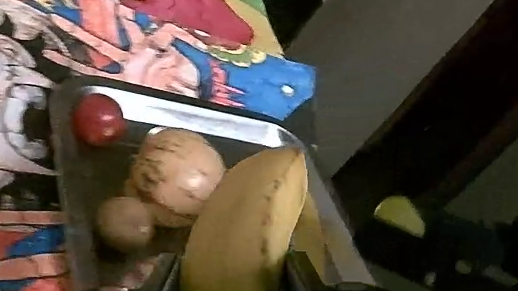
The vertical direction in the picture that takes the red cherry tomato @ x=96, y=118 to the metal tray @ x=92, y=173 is down.
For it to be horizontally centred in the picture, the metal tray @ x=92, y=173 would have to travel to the right.
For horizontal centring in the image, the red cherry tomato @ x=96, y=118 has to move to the right.
